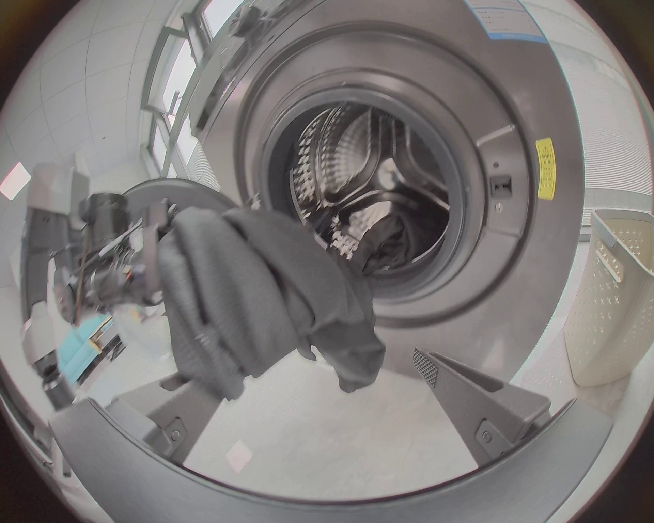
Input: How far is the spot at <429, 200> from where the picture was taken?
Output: 408 mm
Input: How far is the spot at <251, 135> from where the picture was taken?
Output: 237 mm
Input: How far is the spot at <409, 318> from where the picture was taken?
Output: 280 mm
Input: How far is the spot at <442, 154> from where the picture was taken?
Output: 135 mm
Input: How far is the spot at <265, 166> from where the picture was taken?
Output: 256 mm
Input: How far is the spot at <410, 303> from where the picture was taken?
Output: 264 mm
